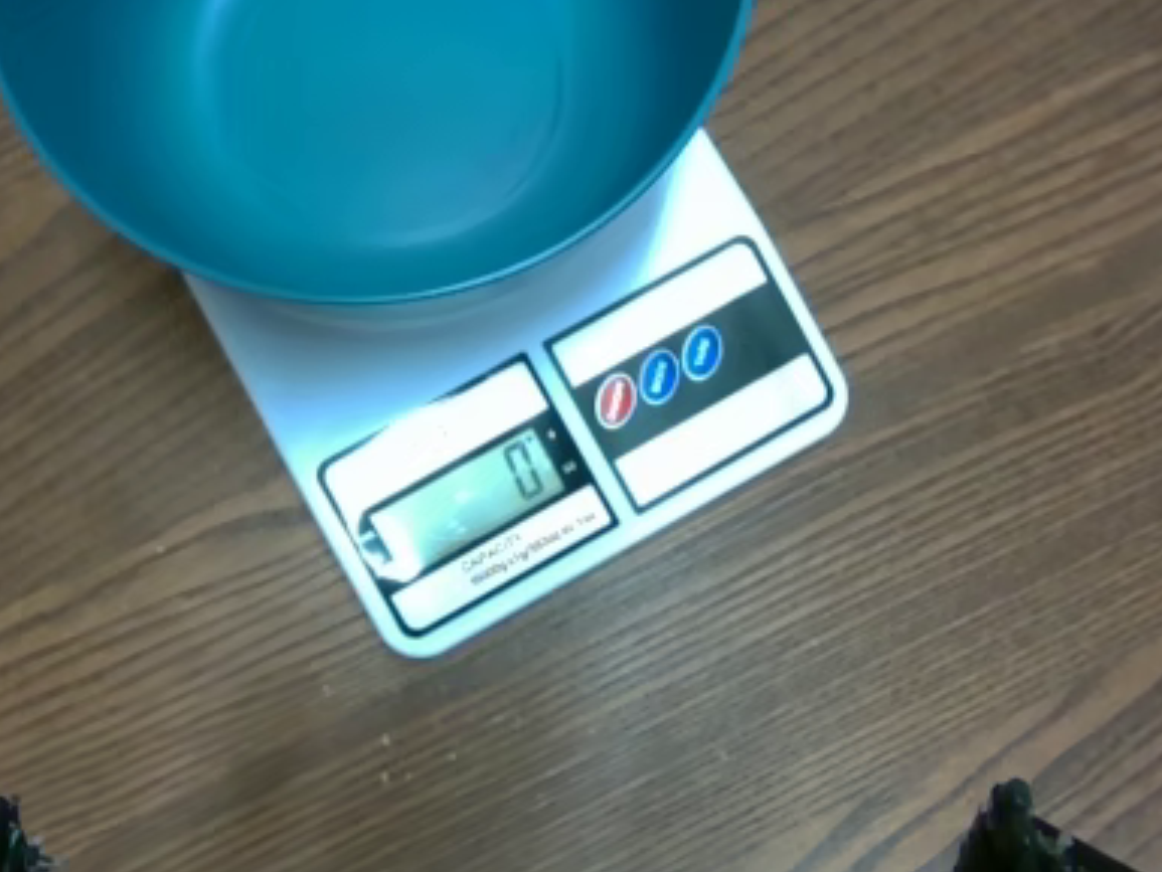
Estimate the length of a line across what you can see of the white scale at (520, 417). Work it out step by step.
Physical size ~ 15.1 cm
Opposite edges: (293, 478), (761, 227)
Size in the image = sqrt((761 - 293)**2 + (478 - 227)**2) = 531 px
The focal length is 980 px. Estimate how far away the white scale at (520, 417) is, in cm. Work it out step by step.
Distance = focal length * physical size / size in the image = 980 * 15.1 / 531 = 27.9 cm
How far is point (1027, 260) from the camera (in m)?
0.303
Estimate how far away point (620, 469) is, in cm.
27.8
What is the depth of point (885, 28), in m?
0.312
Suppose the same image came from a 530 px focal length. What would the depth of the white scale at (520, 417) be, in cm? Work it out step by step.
Distance = focal length * physical size / size in the image = 530 * 15.1 / 531 = 15.1 cm
